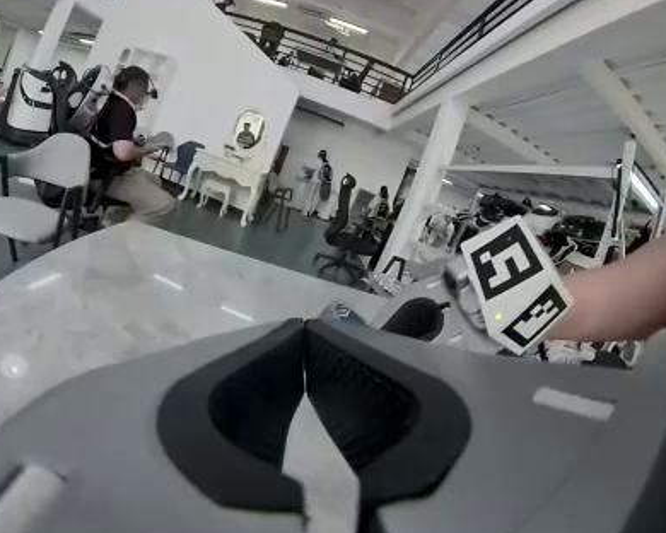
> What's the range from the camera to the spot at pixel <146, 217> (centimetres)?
roughly 156.2 centimetres
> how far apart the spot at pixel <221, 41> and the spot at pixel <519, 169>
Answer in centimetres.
roughly 429.3 centimetres
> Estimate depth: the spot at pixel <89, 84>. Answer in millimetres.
roughly 835 millimetres
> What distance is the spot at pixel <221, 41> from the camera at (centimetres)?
roughly 273.9 centimetres
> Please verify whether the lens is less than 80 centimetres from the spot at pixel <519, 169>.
nope
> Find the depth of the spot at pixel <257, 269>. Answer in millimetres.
roughly 764 millimetres
